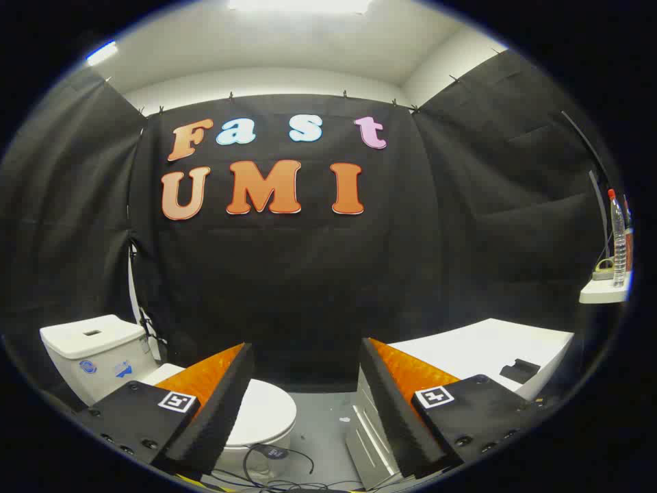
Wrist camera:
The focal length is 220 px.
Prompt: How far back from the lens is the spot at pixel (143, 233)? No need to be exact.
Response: About 108 centimeters.

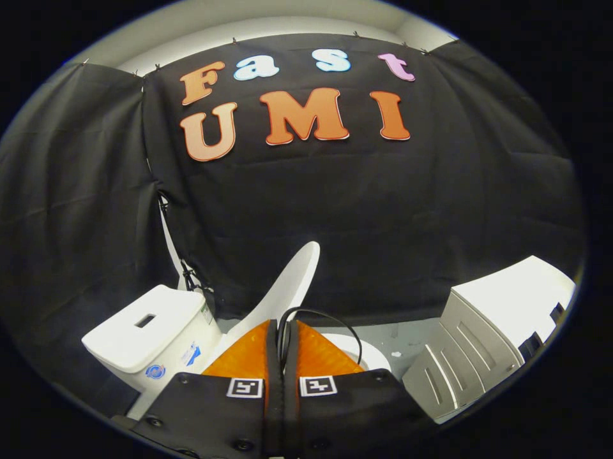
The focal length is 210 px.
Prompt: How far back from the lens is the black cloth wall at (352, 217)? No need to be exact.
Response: About 103 centimeters.

